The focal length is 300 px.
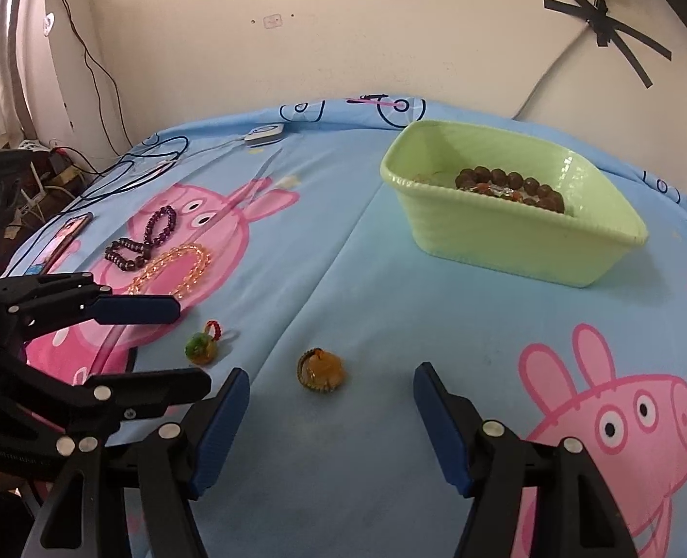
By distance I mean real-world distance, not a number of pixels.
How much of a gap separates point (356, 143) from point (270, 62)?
250mm

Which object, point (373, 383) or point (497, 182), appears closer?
point (373, 383)

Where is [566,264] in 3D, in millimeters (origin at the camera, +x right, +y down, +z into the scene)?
(128, -11, 136)

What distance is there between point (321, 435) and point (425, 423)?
0.135ft

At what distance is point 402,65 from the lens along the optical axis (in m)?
0.348

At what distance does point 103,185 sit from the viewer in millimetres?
439

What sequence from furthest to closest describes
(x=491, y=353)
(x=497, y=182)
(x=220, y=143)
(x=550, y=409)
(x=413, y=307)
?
(x=220, y=143) > (x=497, y=182) > (x=413, y=307) > (x=491, y=353) > (x=550, y=409)

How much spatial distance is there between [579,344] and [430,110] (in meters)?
0.355

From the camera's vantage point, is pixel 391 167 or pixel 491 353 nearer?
pixel 491 353

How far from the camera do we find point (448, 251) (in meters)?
0.170

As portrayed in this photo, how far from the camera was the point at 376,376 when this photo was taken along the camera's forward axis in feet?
0.410

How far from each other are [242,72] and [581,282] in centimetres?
57.7

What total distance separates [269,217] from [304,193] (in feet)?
0.144

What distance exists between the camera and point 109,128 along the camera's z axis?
56.1 cm

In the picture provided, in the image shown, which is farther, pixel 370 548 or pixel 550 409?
pixel 550 409

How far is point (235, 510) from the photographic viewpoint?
3.30 inches

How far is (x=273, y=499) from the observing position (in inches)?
3.47

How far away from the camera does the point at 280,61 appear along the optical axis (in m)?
0.398

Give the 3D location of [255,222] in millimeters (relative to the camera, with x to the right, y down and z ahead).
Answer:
(-70, -46, 231)

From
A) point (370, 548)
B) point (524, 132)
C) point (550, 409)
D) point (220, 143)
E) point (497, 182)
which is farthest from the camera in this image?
point (220, 143)

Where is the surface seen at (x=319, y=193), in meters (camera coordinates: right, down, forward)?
(-0.020, -0.075, 0.254)

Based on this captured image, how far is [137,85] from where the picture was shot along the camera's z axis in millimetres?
492

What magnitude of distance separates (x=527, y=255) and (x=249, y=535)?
0.619 feet
